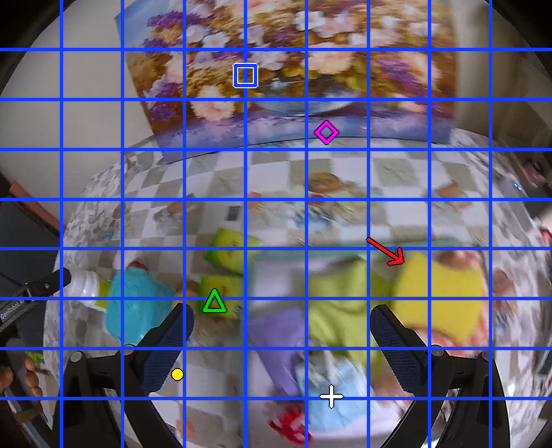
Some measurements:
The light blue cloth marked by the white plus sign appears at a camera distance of 13.7 centimeters.
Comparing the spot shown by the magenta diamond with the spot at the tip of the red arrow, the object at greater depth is the spot shown by the magenta diamond.
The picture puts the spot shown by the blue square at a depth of 25.7 centimeters.
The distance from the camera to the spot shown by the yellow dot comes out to 21.6 centimeters.
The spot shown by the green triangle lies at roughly 22.8 centimeters from the camera.
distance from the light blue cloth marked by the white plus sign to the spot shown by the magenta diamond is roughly 37.0 centimeters
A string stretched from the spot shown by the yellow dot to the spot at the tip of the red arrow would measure 31.5 centimeters.
